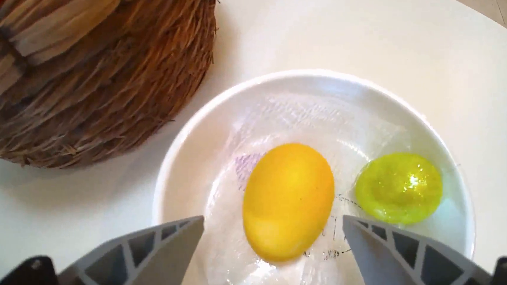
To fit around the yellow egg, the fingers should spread 3.9 cm.
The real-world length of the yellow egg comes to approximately 5.4 cm.
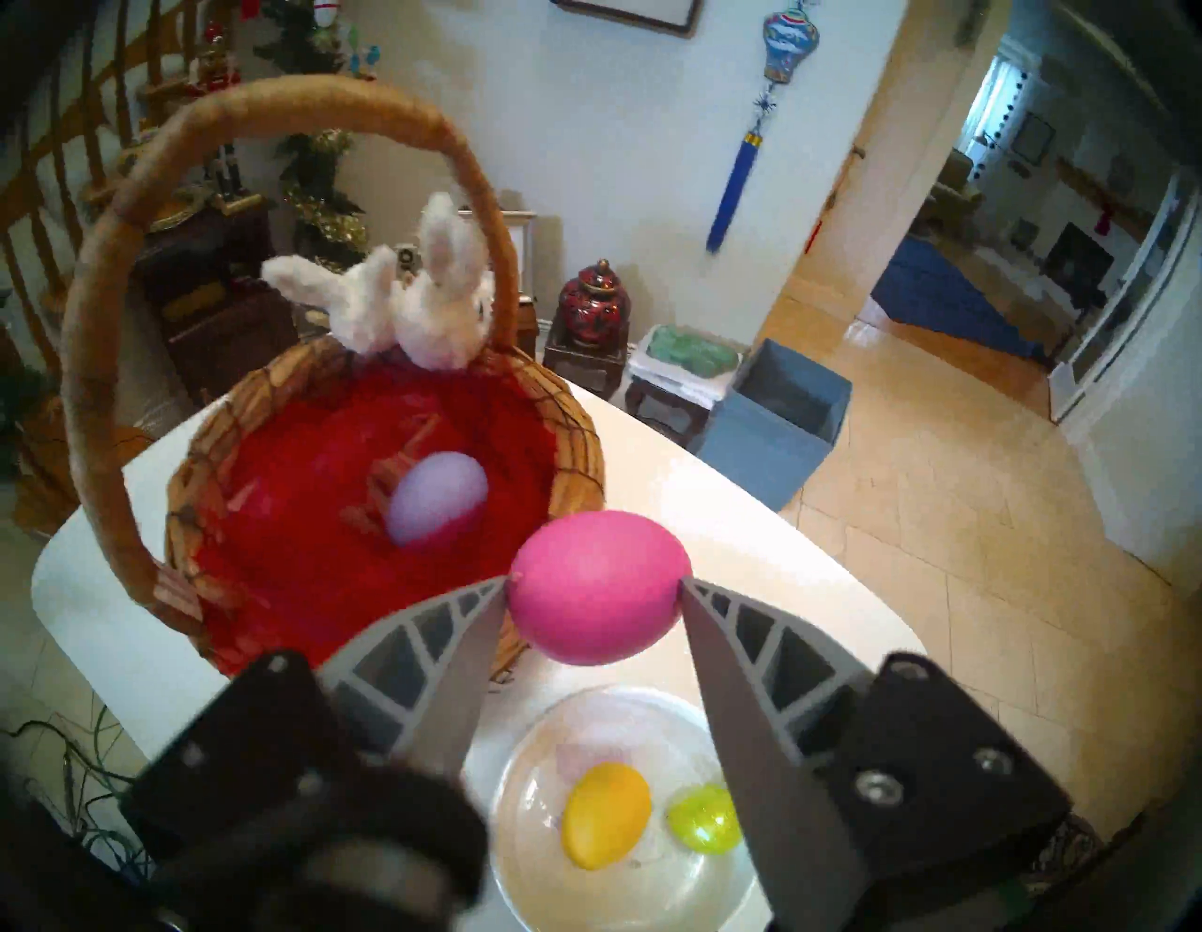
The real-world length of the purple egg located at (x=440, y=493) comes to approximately 5.2 cm.
